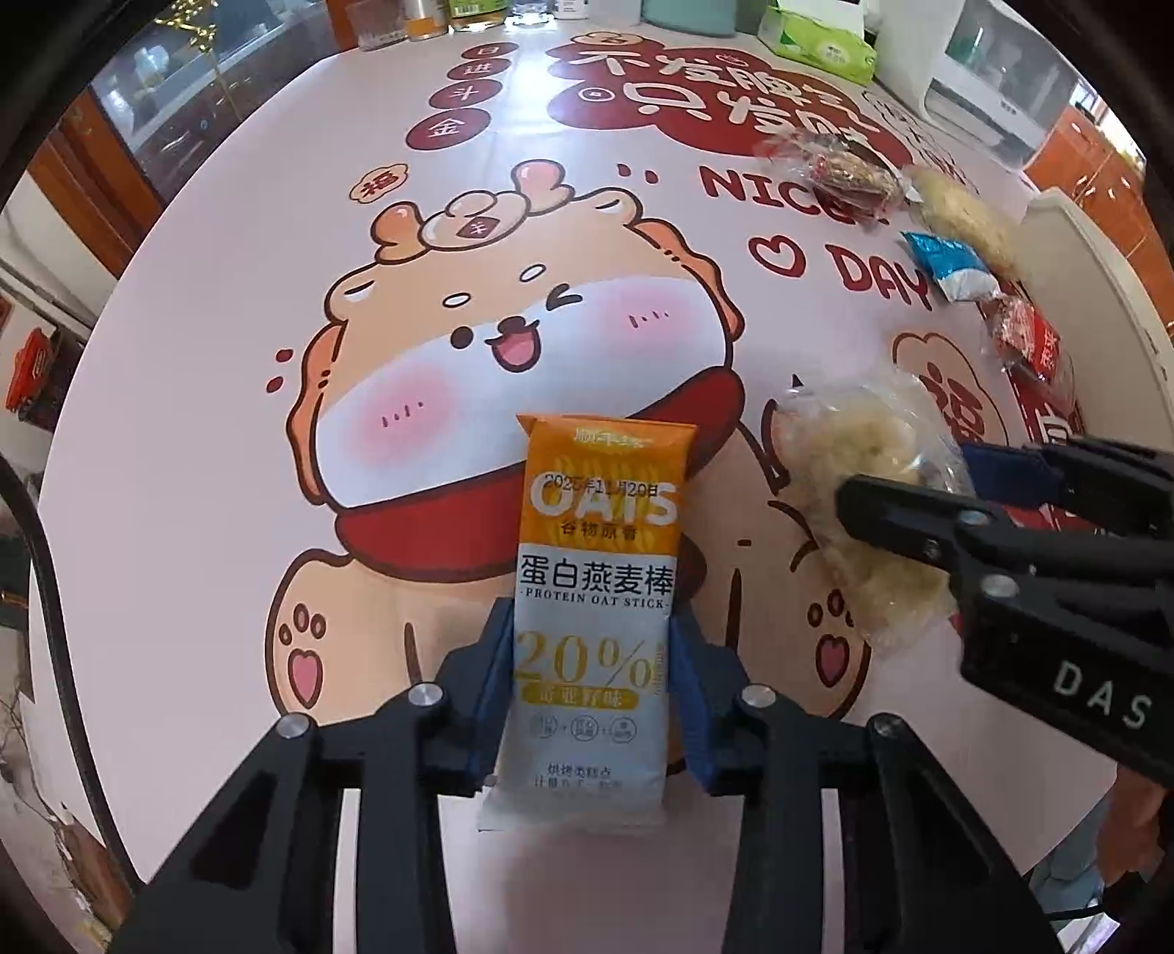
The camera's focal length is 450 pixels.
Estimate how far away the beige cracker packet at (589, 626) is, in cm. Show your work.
Actual size ≈ 3.8 cm
Edge pixels: (514, 620), (666, 634)
Size in pixels = sqrt((666 - 514)^2 + (634 - 620)^2) = 153 px
Distance from the camera = focal length * actual size / size in pixels = 450 * 3.8 / 153 = 11.2 cm
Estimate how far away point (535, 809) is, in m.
0.098
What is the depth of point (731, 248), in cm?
17.2
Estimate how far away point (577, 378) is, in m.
0.150
